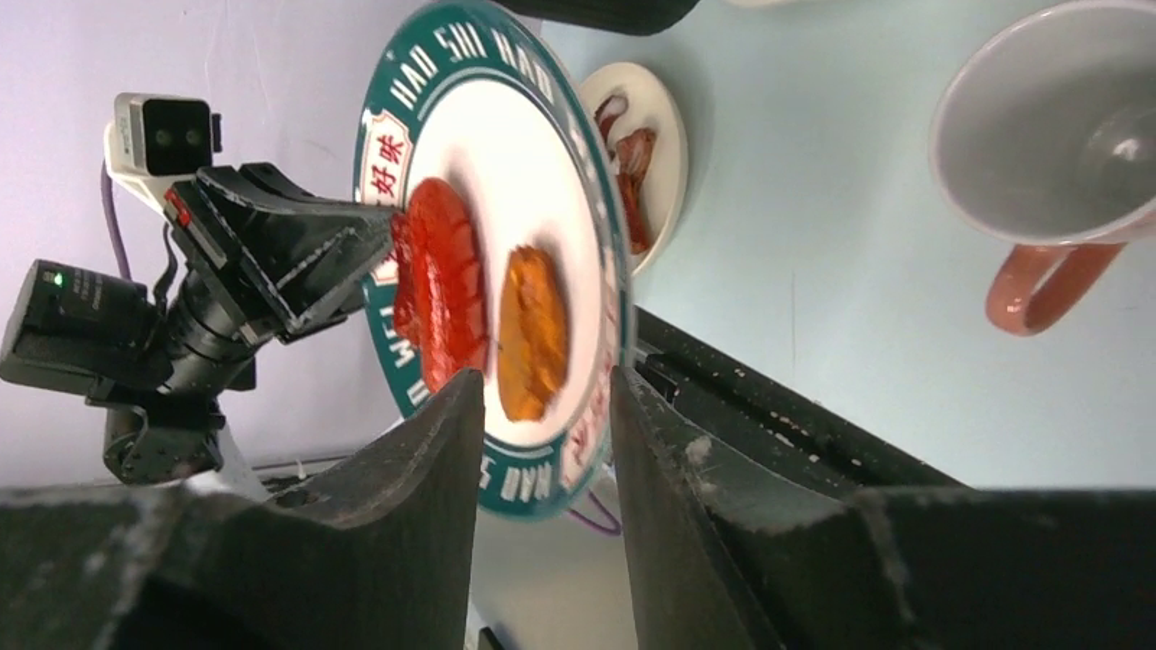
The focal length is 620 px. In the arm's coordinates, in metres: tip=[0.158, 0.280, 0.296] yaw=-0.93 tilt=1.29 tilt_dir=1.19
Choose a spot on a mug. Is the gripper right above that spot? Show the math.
Mug: at (1042, 130)
Spot straight below the gripper: (1073, 365)
Gap right in the picture ≈ 0.014 m, after correcting for the viewing angle (in raw pixels, the point is left of the landing spot)
Gap up in the picture ≈ 0.098 m
Picture right, in the arm's axes = (cos(yaw), sin(yaw)) = (cos(-0.93), sin(-0.93)) = (0.598, -0.802)
Picture up, in the arm's axes = (-sin(yaw), cos(yaw)) = (0.802, 0.598)
Move = gap right × picture right + gap up × picture up = 0.014 × (0.598, -0.802) + 0.098 × (0.802, 0.598) = (0.087, 0.047) m
New position = tip + move = (0.158, 0.280) + (0.087, 0.047) = (0.245, 0.327) m
Distance to move = √(0.087² + 0.047²) = 0.099 m
Lined up (within 0.02 m)? 0.099 ≥ 0.02, so no
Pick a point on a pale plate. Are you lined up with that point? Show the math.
Pale plate: at (474, 116)
Spot straight below the gripper: (1073, 365)
Gap right in the picture ≈ -0.085 m
Gap up in the picture ≈ 0.096 m
Picture right, in the arm's axes = (cos(yaw), sin(yaw)) = (cos(-0.93), sin(-0.93)) = (0.598, -0.802)
Picture up, in the arm's axes = (-sin(yaw), cos(yaw)) = (0.802, 0.598)
Move = gap right × picture right + gap up × picture up = -0.085 × (0.598, -0.802) + 0.096 × (0.802, 0.598) = (0.026, 0.126) m
New position = tip + move = (0.158, 0.280) + (0.026, 0.126) = (0.184, 0.406) m
Distance to move = √(0.026² + 0.126²) = 0.129 m
Lined up (within 0.02 m)? 0.129 ≥ 0.02, so no
